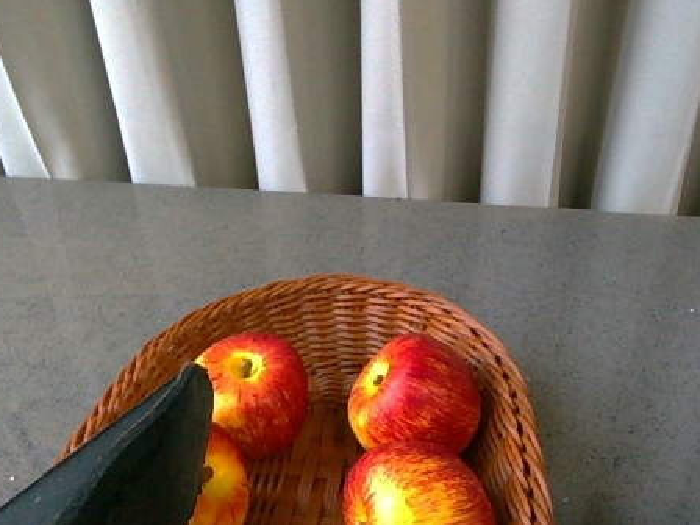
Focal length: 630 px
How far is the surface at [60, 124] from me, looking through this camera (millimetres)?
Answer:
Its depth is about 717 millimetres.
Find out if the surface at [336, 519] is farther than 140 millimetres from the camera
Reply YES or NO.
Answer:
YES
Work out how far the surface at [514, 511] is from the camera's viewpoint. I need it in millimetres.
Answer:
Approximately 283 millimetres.
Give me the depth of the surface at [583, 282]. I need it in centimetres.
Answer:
Looks like 55.2 centimetres.
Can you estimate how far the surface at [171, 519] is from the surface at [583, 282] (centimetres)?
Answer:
Looks like 52.0 centimetres.
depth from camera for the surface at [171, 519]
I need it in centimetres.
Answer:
That's 8.9 centimetres.
